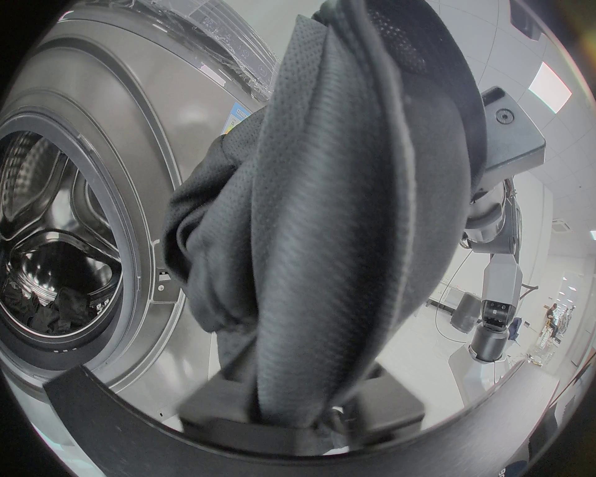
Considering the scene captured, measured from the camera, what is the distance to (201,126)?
0.478 ft

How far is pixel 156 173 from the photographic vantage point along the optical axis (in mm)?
131

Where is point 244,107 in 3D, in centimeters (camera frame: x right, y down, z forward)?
(-7.3, -17.9, 17.7)

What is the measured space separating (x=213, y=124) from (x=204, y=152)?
36 mm

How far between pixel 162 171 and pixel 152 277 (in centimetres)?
13.2

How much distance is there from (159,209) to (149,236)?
3.4cm

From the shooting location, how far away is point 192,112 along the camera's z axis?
0.422 ft

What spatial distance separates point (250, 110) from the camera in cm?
18.6

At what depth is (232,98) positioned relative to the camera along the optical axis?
15.6 cm

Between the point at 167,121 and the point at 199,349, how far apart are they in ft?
1.246

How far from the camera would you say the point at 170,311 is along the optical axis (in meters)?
0.191

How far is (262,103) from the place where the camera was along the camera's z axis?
196mm

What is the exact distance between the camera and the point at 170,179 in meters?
0.145

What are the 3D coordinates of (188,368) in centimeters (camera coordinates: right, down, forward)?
(-22.7, 27.1, 23.7)

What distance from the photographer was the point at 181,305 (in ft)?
0.666

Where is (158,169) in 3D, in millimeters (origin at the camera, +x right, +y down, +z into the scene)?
(-148, -73, 131)
